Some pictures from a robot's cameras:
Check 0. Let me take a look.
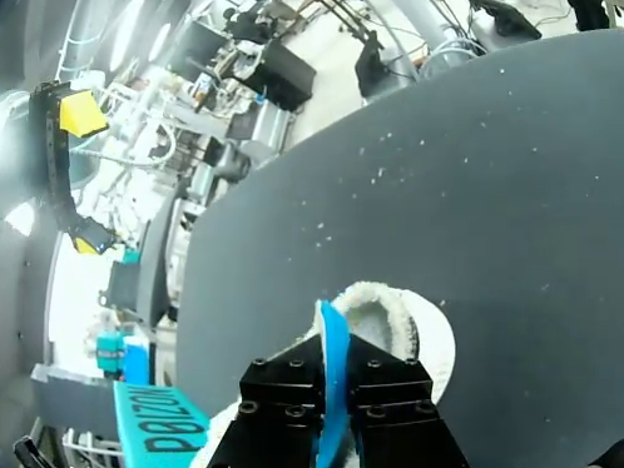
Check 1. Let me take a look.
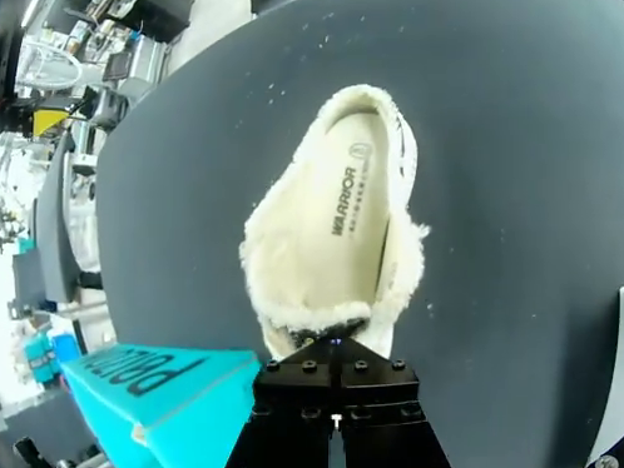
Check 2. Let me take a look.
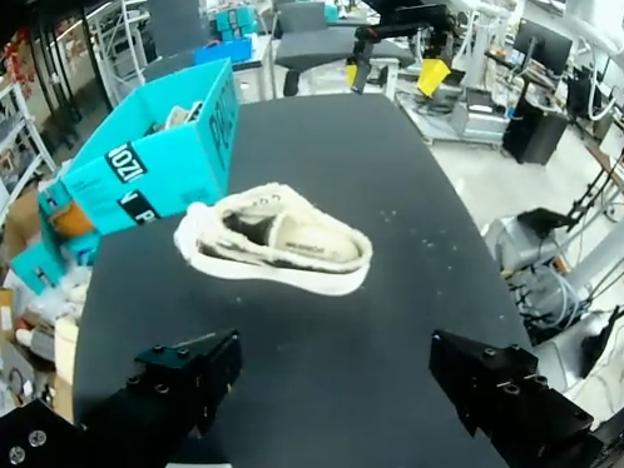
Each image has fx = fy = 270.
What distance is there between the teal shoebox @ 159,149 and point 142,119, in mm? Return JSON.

{"result_mm": 405}

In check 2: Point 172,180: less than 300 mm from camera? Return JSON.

{"result": false}

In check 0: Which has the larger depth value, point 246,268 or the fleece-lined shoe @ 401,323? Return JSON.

{"result": "point 246,268"}

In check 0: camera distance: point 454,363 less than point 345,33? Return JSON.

{"result": true}

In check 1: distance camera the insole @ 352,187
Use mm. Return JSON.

{"result_mm": 186}

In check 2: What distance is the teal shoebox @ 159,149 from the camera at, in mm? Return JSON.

{"result_mm": 321}

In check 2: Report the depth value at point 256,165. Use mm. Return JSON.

{"result_mm": 487}

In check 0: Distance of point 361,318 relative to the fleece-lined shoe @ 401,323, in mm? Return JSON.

{"result_mm": 29}

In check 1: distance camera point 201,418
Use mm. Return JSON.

{"result_mm": 166}

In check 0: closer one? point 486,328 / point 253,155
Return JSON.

{"result": "point 486,328"}

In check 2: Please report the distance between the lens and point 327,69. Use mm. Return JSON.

{"result_mm": 2801}

